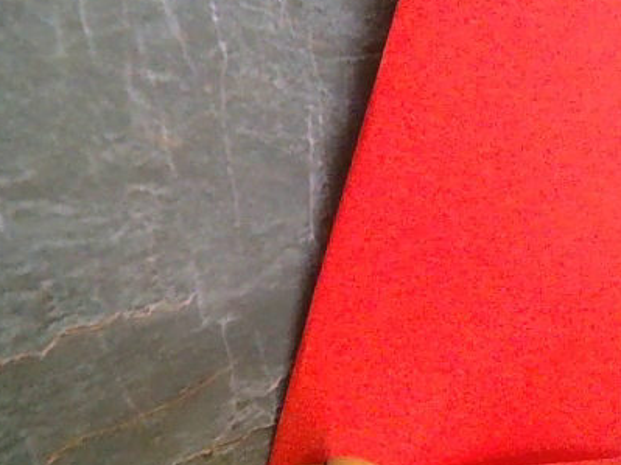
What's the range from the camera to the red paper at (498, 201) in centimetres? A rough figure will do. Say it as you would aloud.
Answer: ten centimetres
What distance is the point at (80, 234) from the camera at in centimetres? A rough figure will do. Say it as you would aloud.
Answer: six centimetres
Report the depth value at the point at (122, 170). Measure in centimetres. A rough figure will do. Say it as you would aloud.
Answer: six centimetres
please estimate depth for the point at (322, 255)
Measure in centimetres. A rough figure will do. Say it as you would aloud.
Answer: eight centimetres
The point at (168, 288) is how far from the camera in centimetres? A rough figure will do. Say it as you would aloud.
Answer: seven centimetres
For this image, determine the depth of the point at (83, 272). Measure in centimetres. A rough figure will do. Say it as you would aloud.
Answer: six centimetres
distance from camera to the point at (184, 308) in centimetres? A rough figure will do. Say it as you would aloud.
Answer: seven centimetres
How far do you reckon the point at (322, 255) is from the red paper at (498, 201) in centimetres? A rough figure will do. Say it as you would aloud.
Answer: four centimetres
